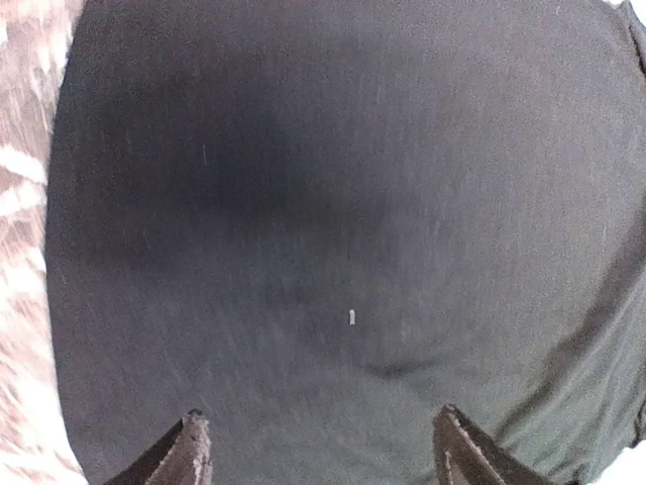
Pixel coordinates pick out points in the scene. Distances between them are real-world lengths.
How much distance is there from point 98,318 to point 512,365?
251 millimetres

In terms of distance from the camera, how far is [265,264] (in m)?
0.158

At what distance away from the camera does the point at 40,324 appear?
0.134m

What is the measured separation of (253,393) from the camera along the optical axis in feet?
0.532

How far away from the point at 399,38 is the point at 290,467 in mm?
248

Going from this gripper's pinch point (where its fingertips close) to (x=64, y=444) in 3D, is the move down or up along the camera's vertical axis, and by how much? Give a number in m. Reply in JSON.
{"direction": "down", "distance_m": 0.061}

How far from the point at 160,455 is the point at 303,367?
0.356 ft

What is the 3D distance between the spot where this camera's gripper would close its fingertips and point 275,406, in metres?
0.082

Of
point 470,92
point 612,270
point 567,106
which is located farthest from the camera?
point 612,270

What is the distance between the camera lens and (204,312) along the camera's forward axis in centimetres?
15.3

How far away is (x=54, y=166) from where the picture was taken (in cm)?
13.0

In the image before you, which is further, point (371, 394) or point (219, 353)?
point (371, 394)

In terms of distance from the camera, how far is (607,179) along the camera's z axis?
0.703 feet

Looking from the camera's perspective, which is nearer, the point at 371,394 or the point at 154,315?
the point at 154,315

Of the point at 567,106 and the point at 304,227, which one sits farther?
the point at 567,106

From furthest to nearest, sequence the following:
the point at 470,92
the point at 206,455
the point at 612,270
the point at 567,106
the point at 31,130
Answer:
the point at 612,270 > the point at 567,106 > the point at 470,92 > the point at 31,130 > the point at 206,455

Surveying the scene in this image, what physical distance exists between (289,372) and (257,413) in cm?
2.9

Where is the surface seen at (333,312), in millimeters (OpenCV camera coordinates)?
(10, 34, 167)

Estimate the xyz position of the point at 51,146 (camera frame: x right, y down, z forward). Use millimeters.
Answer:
(-126, -47, 129)

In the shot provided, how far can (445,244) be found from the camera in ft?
0.586

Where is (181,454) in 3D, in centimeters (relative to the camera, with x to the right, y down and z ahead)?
(-3.0, 4.8, 6.5)

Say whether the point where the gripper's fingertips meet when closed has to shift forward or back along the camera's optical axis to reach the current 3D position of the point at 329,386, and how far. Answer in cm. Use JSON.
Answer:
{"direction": "forward", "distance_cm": 7.9}

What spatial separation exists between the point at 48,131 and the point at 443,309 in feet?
0.745

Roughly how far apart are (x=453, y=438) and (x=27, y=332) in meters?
0.192

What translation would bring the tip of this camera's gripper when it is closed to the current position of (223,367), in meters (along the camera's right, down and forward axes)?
(-0.047, 0.006, 0.065)

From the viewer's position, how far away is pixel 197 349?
154mm

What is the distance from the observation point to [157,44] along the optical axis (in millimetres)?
136
